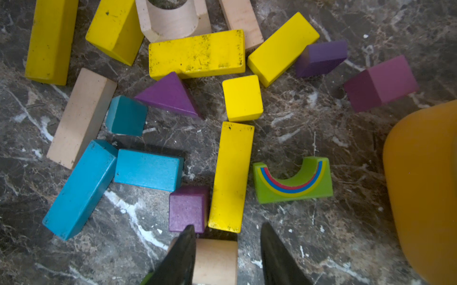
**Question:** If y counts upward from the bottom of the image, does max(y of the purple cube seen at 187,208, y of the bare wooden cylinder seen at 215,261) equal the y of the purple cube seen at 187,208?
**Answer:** yes

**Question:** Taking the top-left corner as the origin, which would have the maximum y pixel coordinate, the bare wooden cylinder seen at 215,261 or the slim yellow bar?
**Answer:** the bare wooden cylinder

